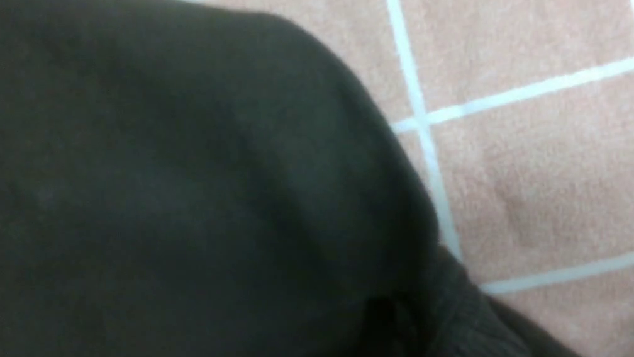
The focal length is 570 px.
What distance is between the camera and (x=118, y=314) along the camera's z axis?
134 millimetres

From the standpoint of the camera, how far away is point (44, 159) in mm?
135

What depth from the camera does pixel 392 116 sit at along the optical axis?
120 mm

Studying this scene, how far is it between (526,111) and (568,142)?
0.01 m

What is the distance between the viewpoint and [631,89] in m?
0.11

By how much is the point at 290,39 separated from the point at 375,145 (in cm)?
2.9

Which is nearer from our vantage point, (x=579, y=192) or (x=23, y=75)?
(x=579, y=192)

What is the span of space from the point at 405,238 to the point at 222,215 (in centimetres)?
4.2

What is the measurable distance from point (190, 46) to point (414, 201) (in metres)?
0.06

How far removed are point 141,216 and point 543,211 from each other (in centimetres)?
8.9

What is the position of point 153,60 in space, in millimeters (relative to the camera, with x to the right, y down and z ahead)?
(-38, -27, 134)

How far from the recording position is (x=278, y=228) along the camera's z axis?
0.13 meters

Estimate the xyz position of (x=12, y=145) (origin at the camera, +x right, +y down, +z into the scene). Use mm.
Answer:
(-70, -7, 136)

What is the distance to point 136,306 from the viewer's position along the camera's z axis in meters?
0.13

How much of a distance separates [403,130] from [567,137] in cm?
3.3

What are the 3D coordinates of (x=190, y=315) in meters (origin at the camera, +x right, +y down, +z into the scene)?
(-0.029, 0.032, 0.132)

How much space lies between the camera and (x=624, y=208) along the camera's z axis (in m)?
0.11

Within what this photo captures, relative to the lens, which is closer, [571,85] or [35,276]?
[571,85]

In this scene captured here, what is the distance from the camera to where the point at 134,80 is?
13.5 centimetres

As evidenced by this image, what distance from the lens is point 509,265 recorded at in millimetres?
119
